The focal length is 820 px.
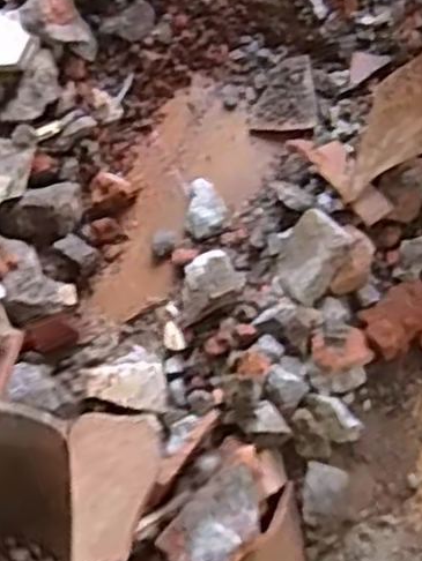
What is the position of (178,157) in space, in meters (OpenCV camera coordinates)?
(-0.038, -0.145, 0.965)

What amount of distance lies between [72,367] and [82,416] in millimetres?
53

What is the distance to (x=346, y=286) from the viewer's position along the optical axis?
0.855 meters

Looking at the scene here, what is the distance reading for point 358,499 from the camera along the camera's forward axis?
2.771ft

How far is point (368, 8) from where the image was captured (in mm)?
909

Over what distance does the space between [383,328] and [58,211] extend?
374 millimetres

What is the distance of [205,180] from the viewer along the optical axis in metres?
0.942

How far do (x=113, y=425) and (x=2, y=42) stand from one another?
43.3 cm

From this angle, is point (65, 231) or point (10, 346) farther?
point (65, 231)

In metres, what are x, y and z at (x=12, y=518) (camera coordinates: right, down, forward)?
(-0.151, 0.182, 0.673)

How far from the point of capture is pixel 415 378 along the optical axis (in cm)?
85.9

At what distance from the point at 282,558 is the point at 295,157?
1.365 feet

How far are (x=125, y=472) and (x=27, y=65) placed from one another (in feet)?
1.472

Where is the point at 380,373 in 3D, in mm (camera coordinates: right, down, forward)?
(179, 98, 860)

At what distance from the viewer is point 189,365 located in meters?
0.894

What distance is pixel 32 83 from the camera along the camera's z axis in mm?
921

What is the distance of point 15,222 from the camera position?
924mm

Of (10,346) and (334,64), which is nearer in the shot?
(10,346)

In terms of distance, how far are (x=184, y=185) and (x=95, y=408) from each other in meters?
0.265

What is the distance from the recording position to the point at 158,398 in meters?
0.884
